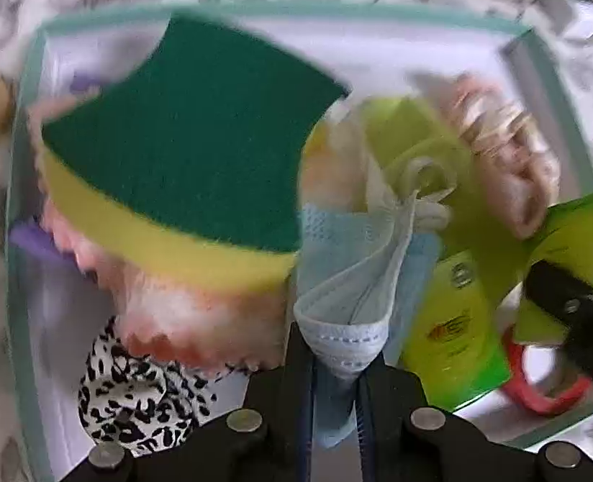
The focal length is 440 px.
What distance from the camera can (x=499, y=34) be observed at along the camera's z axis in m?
0.24

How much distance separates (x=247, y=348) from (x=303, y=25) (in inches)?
6.84

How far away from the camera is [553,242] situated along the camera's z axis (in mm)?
163

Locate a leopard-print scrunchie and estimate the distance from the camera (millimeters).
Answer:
(135, 390), 140 millimeters

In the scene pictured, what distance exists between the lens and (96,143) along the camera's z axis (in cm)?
10.3

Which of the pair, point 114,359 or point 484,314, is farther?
point 484,314

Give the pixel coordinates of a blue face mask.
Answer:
[365, 275]

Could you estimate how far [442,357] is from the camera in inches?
6.73

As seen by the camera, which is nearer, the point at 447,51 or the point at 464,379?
the point at 464,379

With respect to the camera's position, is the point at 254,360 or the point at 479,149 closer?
the point at 254,360

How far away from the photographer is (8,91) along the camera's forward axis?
191mm

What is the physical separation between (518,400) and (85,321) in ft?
0.67

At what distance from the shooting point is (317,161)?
17.1 cm

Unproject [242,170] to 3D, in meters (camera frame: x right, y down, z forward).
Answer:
(-0.014, -0.018, 0.115)

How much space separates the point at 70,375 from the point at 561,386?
244 mm

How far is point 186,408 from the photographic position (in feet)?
0.48

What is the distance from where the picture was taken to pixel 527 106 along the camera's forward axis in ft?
0.80

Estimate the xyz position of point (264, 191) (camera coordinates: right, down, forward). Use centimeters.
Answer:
(-0.8, -1.3, 11.5)
